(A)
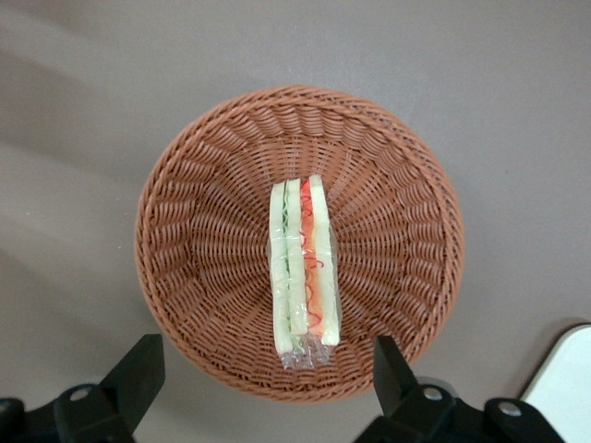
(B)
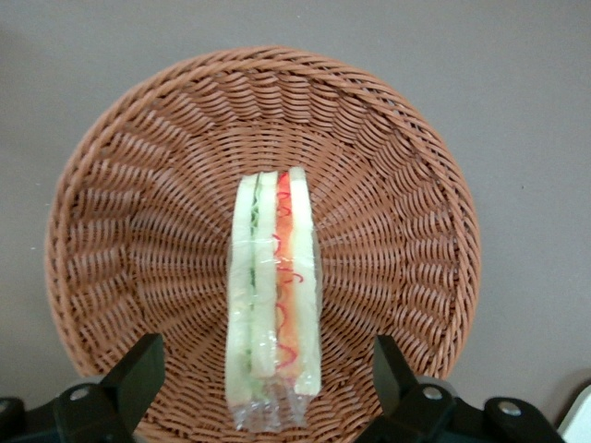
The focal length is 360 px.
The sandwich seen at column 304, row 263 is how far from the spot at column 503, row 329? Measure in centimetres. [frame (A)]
about 24.9cm

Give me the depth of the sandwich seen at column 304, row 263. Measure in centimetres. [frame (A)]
about 27.8cm

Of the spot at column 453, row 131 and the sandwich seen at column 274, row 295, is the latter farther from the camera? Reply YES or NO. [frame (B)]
NO

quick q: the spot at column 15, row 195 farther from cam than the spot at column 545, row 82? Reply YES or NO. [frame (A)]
YES

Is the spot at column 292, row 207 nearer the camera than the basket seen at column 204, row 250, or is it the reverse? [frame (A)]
the spot at column 292, row 207

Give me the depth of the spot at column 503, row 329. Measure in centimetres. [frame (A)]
about 37.8cm

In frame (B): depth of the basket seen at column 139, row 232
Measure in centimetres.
about 28.0cm

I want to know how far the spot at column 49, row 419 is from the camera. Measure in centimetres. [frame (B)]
about 9.8cm

